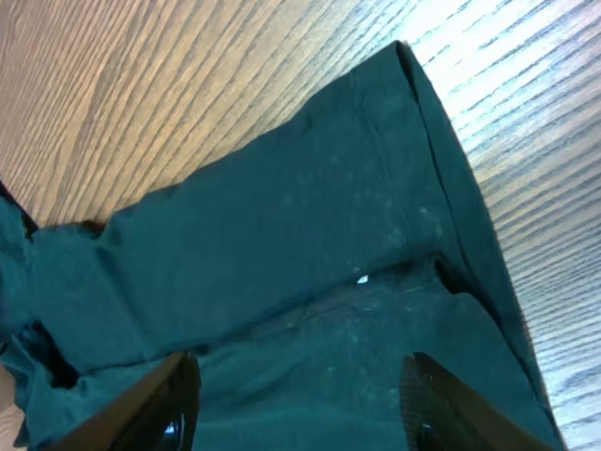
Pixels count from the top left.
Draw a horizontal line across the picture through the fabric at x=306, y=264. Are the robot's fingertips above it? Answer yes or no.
no
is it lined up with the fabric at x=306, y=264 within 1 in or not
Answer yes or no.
no
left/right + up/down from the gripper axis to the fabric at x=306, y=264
right 4 mm, down 45 mm
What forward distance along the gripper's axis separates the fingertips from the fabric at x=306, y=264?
127 mm
